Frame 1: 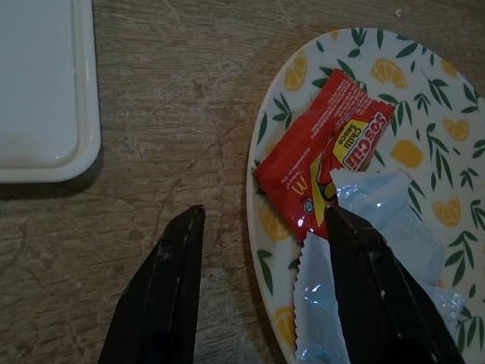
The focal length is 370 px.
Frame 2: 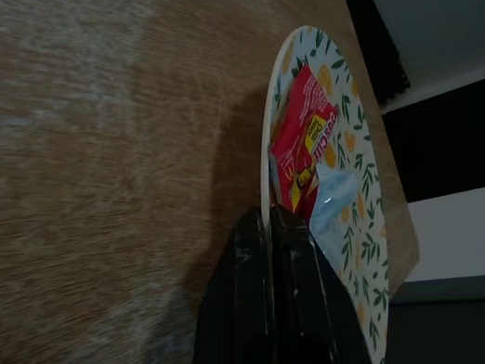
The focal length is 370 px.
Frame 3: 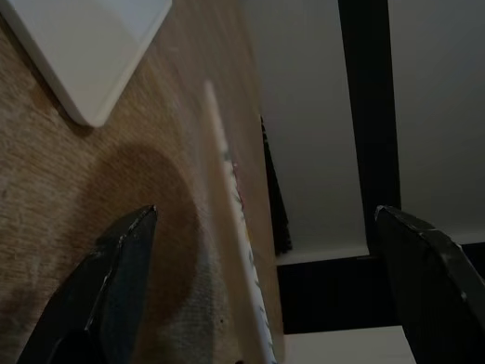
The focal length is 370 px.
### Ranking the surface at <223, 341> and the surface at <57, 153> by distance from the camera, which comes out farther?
surface at <223, 341>

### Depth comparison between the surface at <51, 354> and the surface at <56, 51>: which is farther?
surface at <56, 51>

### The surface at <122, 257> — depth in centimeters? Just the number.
8.1

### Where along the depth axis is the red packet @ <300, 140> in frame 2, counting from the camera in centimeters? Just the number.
15.2

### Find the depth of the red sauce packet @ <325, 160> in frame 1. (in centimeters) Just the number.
15.9

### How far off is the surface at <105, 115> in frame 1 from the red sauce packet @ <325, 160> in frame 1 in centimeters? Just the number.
9.0

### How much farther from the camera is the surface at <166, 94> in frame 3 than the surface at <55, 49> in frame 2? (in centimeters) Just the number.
15.4

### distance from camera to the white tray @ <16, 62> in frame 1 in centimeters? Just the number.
12.2

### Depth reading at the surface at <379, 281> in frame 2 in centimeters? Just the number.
23.0

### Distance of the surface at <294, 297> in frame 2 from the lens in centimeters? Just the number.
7.2

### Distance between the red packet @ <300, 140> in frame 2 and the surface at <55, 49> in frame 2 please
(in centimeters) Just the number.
9.3

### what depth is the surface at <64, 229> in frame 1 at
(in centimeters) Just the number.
11.6

